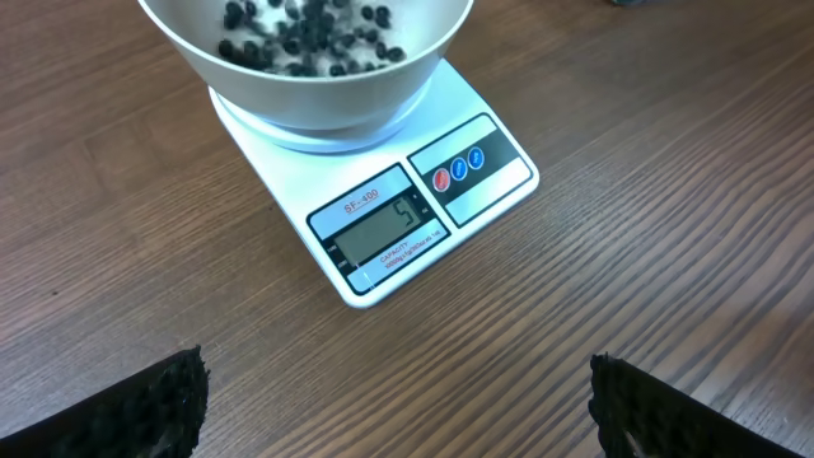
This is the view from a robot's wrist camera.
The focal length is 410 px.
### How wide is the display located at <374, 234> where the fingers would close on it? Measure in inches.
0.8 in

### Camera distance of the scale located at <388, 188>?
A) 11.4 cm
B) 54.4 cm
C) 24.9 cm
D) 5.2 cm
C)

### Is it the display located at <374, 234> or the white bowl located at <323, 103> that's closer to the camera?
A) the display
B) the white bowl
B)

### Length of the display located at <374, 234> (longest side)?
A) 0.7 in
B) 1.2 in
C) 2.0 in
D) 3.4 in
C)

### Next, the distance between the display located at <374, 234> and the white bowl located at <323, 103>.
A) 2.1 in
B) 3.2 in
B)

